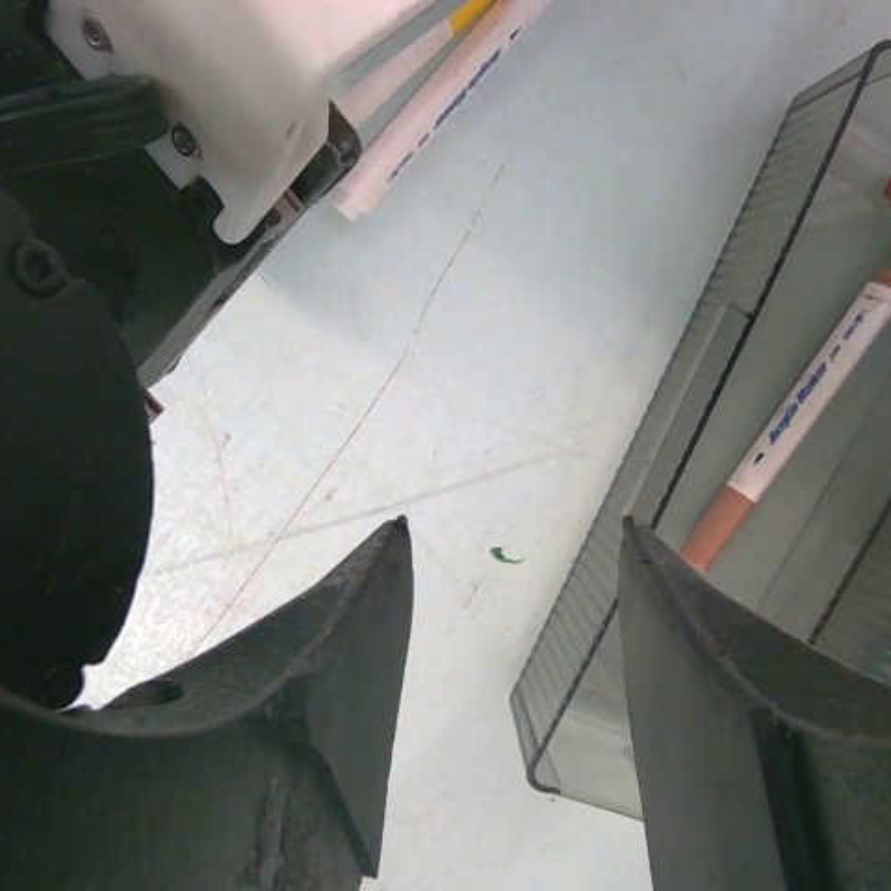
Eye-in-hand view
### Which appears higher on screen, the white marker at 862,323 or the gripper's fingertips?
The white marker at 862,323

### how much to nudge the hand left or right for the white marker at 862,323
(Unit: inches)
Right 4.6 in

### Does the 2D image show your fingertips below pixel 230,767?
No

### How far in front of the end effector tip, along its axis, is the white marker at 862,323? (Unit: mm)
About 122 mm

